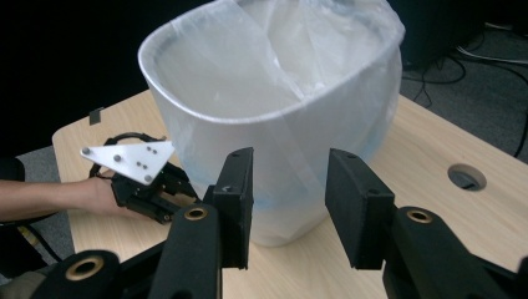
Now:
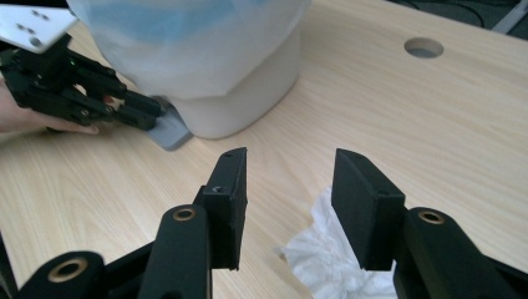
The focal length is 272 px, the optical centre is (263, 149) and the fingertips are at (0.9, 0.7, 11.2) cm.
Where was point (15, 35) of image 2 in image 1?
[134, 172]
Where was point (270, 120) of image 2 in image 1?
[318, 235]
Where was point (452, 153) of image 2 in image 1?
out of view
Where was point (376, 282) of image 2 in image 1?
out of view
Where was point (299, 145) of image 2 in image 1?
[341, 267]
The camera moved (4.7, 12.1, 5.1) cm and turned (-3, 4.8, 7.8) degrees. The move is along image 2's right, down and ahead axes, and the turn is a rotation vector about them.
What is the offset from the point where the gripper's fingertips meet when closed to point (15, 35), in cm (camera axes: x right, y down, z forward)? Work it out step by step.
Match in image 1: (134, 172)
Lens distortion: small
Without the rotation = (134, 172) rotated by (3, -4.8, -7.8) degrees = (109, 178)
Parallax in y = 178 - 35 = 143 px
Pixels from centre = 178 - 149 = 29 px
Depth = (focal length * move down - pixels from centre * move ahead) / parallax = (272 * 12.1 - 29 * 5.1) / 143 = (3291.2 - 147.9) / 143 = 3143.3 / 143 = 22.0 cm
Right of the camera: about -20.2 cm
Down from the camera: about -9.3 cm
From the fingertips = (right, down, depth) - fingertips = (-20.2, -9.3, 22.0) - (0.9, 0.7, 11.2) = (-21.1, -10.0, 10.8) cm
Is that point where the fingertips would close? no
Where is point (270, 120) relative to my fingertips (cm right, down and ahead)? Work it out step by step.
Match in image 1: (318, 235)
Lens distortion: small
Without the rotation = (318, 235) rotated by (3, -4.8, -7.8) degrees = (304, 212)
Parallax in y = 212 - 120 = 92 px
Pixels from centre = 212 - 149 = 63 px
Depth = (focal length * move down - pixels from centre * move ahead) / parallax = (272 * 12.1 - 63 * 5.1) / 92 = (3291.2 - 321.3) / 92 = 2969.9 / 92 = 32.3 cm
Right of the camera = (x - centre x) * depth / focal length = (270 - 263) * 32.3 / 272 = 0.8 cm
Down from the camera = (y - centre y) * depth / focal length = (120 - 149) * 32.3 / 272 = -3.4 cm
From the fingertips = (right, down, depth) - fingertips = (0.8, -3.4, 32.3) - (0.9, 0.7, 11.2) = (-0.1, -4.1, 21.1) cm
Is that point where the fingertips would close? no
